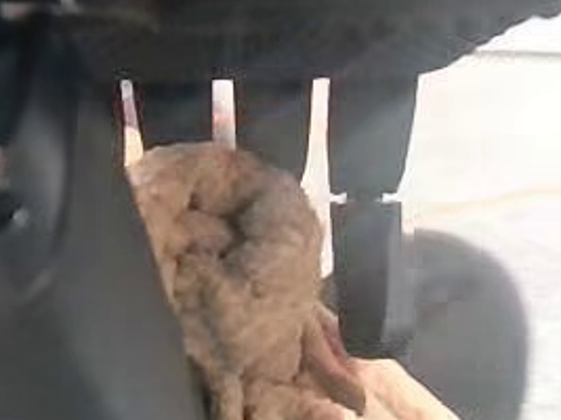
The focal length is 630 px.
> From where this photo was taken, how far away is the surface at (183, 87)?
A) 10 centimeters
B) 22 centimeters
A
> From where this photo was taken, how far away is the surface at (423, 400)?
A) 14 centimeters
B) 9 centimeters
A
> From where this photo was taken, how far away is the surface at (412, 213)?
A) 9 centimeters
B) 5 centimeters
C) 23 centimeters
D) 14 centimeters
C
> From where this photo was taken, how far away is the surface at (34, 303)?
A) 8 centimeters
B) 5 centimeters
B
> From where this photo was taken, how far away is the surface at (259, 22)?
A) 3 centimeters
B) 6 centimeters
B
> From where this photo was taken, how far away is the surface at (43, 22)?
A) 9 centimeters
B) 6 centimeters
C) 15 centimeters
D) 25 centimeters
B
